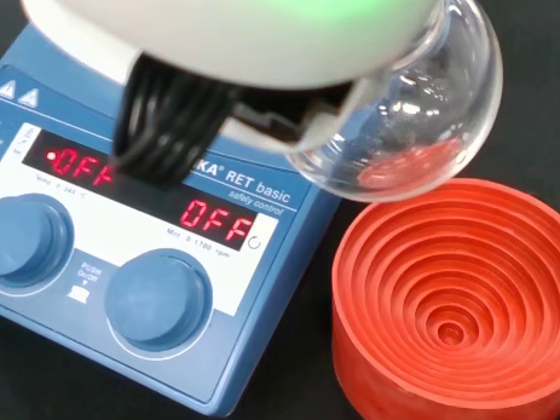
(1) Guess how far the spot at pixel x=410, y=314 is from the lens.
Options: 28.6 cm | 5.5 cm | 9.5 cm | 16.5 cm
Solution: 28.6 cm
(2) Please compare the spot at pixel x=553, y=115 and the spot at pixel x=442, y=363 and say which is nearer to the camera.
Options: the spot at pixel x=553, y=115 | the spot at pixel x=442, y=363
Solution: the spot at pixel x=442, y=363
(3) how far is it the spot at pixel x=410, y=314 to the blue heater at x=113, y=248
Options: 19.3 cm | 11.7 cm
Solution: 11.7 cm
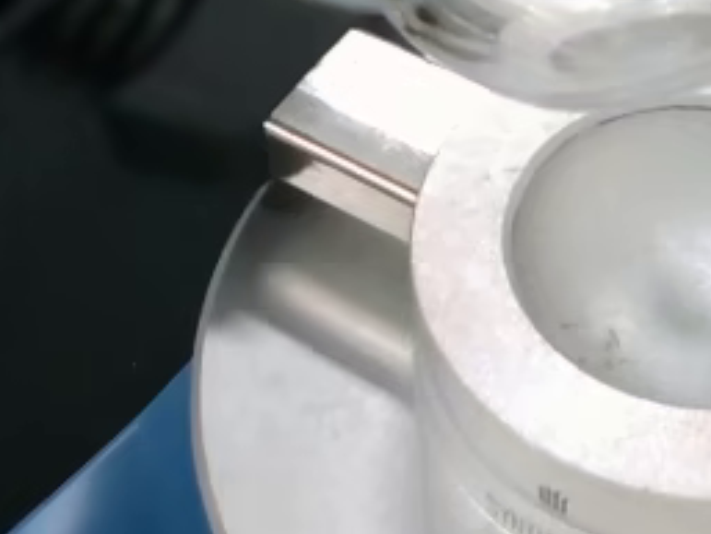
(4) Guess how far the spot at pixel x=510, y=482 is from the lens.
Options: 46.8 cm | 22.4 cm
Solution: 22.4 cm
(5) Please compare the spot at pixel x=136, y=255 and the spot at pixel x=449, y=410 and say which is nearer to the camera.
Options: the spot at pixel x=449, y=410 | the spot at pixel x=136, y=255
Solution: the spot at pixel x=449, y=410
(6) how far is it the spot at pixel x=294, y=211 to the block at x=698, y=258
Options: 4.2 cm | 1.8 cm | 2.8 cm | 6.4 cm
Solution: 6.4 cm
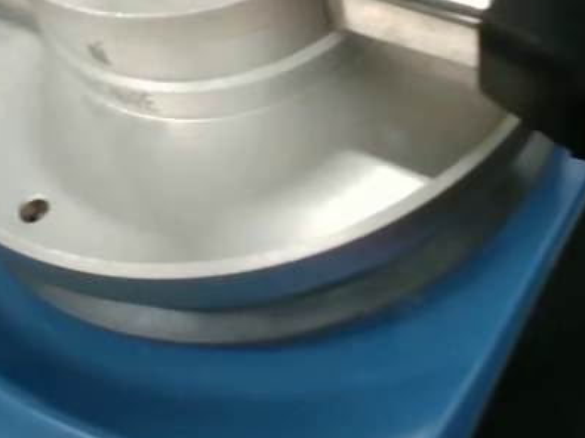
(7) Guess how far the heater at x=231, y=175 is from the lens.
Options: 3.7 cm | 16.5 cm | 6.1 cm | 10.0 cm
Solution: 16.5 cm
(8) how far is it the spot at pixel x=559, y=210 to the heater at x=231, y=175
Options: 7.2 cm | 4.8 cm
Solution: 7.2 cm
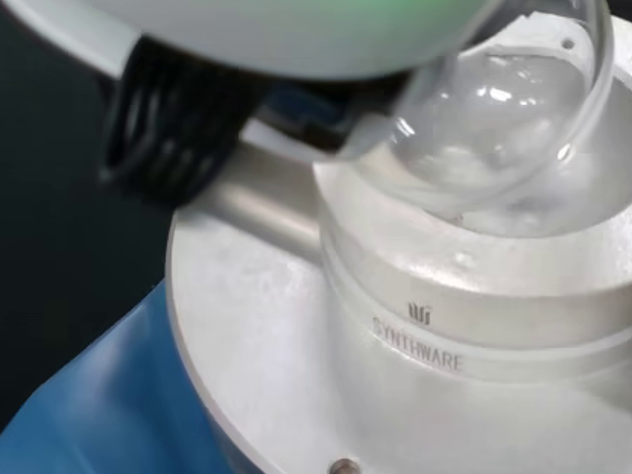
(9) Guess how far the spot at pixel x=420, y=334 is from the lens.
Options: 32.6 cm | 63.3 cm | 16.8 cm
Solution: 16.8 cm
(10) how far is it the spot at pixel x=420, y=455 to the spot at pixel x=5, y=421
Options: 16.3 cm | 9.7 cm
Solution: 16.3 cm
